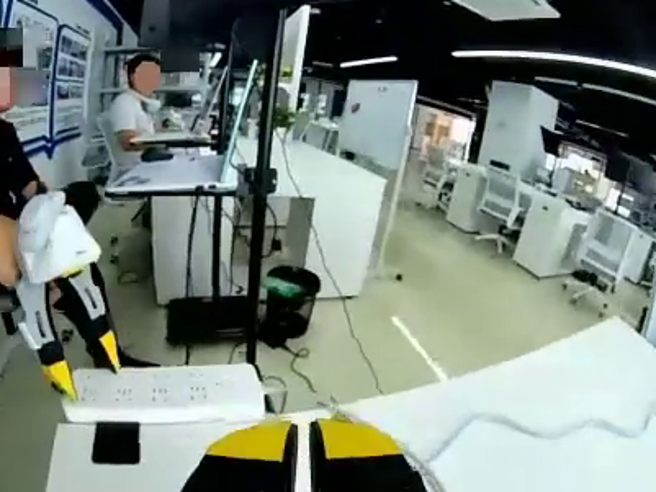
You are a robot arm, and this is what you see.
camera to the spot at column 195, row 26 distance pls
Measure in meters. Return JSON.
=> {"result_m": 0.790}
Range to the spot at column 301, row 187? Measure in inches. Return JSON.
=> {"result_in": 67.1}
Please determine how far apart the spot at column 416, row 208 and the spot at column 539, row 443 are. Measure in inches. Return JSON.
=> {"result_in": 170.5}
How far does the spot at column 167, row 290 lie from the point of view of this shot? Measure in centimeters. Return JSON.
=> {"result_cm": 167.9}
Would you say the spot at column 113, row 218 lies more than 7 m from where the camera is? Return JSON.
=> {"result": false}
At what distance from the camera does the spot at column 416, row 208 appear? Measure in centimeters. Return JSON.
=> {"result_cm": 448.7}
